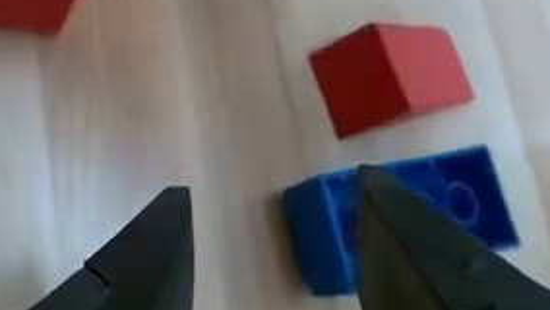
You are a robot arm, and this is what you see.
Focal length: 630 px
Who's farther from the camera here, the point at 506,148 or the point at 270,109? The point at 506,148.
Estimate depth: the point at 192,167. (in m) 0.178 metres.
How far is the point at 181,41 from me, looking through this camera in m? 0.187 metres.
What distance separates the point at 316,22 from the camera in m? 0.214 metres.
